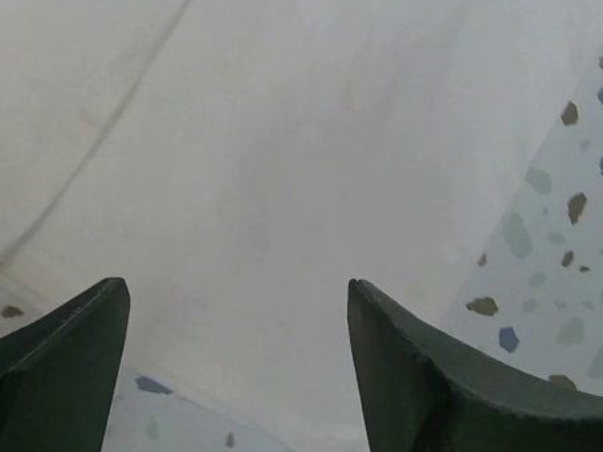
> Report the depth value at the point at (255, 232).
Roughly 29.8 centimetres
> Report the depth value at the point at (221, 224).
Roughly 29.5 centimetres
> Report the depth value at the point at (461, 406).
Roughly 7.0 centimetres
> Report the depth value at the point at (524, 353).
Roughly 32.4 centimetres
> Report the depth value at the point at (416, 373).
Roughly 8.8 centimetres
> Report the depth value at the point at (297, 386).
Roughly 30.8 centimetres
